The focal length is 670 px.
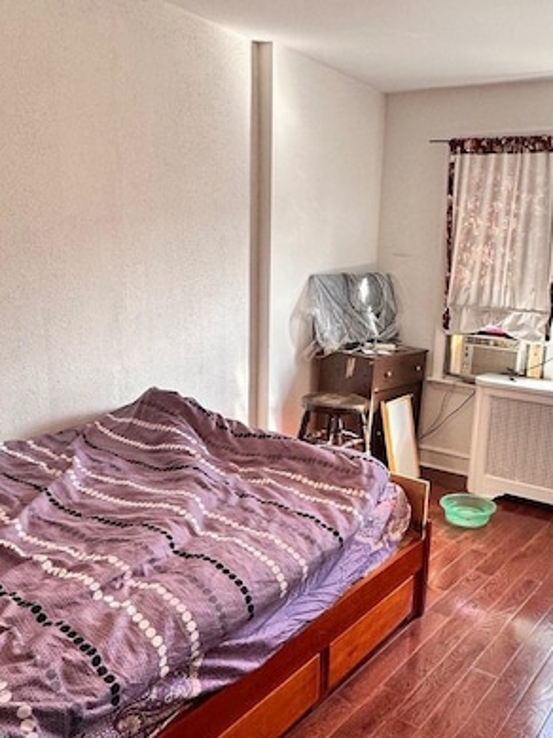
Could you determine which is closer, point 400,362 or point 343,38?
point 343,38

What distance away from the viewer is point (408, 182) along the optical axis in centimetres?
427

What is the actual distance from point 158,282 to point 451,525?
1.90m

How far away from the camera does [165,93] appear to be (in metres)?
3.09

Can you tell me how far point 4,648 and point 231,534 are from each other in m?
0.70

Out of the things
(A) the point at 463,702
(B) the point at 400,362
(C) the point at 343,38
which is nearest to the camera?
(A) the point at 463,702

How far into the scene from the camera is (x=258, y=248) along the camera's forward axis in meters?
3.64

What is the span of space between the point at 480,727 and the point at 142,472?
1.43 meters

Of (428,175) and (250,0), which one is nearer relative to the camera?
(250,0)

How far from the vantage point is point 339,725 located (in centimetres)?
195

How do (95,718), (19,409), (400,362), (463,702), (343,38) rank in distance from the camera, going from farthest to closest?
(400,362) → (343,38) → (19,409) → (463,702) → (95,718)

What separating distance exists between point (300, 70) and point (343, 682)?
2987mm

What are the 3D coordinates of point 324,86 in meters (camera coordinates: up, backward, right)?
(1.55, -3.82, 0.30)

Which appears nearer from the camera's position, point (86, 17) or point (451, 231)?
point (86, 17)

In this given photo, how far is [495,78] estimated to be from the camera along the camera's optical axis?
3.74m

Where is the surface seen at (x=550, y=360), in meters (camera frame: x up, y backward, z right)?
(0.04, -3.73, 1.60)

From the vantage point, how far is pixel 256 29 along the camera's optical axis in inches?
129

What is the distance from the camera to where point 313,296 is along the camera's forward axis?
12.8 feet

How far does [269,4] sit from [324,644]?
250cm

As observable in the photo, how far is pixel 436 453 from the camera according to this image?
14.1ft

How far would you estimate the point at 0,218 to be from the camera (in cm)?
260

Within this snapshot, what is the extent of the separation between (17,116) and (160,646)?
1971 mm

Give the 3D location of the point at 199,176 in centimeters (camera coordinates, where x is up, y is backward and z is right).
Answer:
(88, -329, -33)
